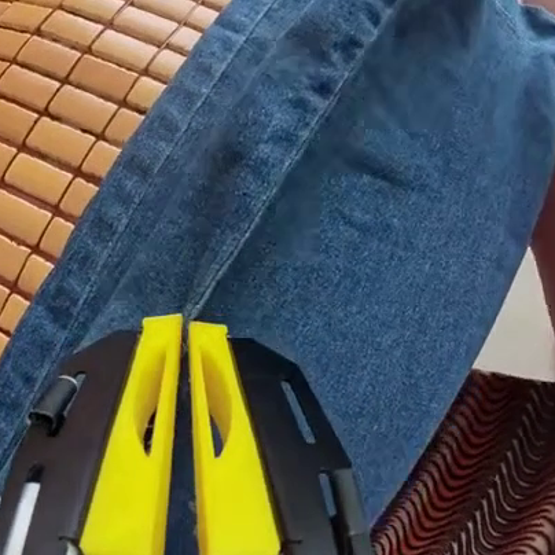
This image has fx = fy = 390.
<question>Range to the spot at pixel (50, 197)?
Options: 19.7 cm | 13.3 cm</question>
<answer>19.7 cm</answer>
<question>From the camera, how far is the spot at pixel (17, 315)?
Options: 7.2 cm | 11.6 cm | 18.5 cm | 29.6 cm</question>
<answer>18.5 cm</answer>
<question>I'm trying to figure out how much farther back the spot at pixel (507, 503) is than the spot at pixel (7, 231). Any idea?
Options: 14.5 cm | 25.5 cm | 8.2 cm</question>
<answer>14.5 cm</answer>
